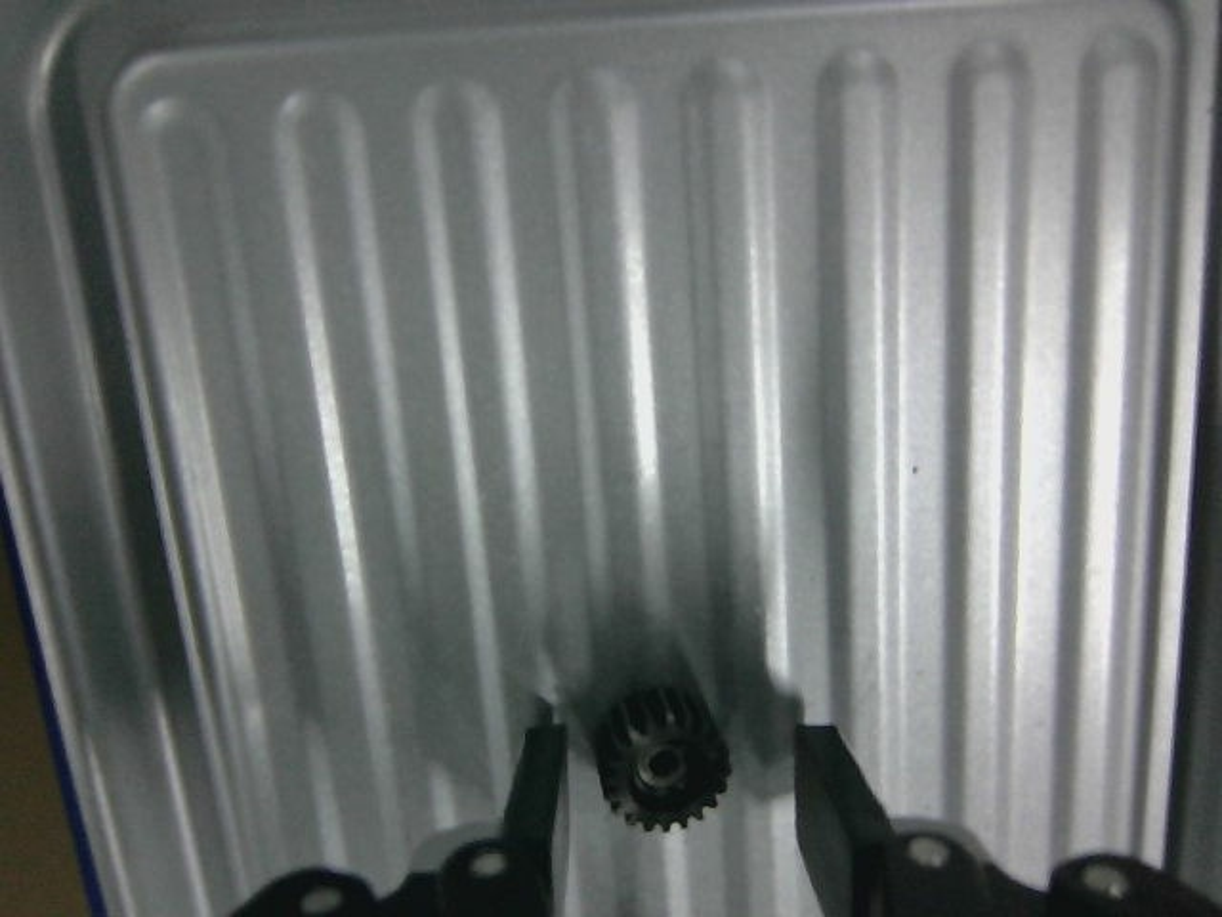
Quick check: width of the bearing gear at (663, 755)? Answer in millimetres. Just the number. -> 21
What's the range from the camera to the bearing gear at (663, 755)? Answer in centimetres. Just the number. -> 14.8
